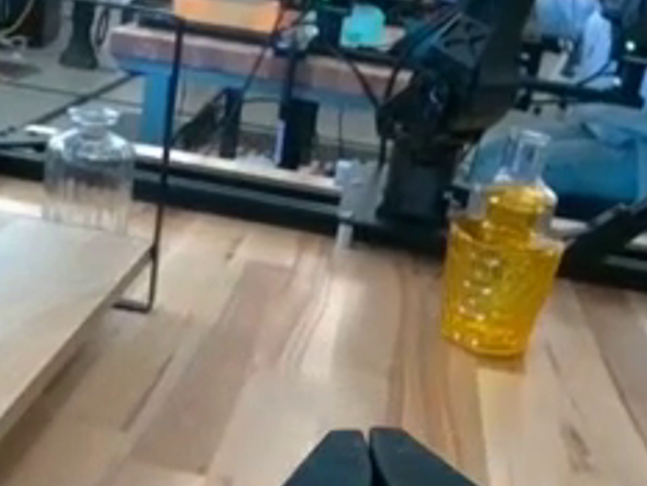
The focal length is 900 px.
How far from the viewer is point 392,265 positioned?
71.5cm

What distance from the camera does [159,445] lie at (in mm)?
418

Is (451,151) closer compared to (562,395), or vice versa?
(562,395)

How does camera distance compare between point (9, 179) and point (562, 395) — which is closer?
point (562, 395)

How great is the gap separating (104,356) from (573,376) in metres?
0.292

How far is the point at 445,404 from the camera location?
0.507 m

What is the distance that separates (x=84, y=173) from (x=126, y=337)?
6.52 inches

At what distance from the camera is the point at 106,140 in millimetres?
642

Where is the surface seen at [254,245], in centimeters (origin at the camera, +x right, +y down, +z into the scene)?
(-5.5, 0.3, 70.6)

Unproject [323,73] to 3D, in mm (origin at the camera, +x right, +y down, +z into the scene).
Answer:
(-2, -330, 1807)

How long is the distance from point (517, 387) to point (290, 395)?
0.479 feet

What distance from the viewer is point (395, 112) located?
0.743m

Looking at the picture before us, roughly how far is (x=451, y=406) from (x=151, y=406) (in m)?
0.168

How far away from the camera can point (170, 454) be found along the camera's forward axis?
0.414 meters

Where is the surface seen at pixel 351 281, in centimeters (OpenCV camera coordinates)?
(2.0, 3.0, 66.6)

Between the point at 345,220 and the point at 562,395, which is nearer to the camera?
the point at 562,395

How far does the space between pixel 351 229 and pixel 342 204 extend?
0.096 feet

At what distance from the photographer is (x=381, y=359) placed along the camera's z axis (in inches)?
21.62

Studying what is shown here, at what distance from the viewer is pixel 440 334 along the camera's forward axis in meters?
0.601

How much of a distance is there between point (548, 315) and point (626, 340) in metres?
0.057

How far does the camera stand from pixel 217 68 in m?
1.810
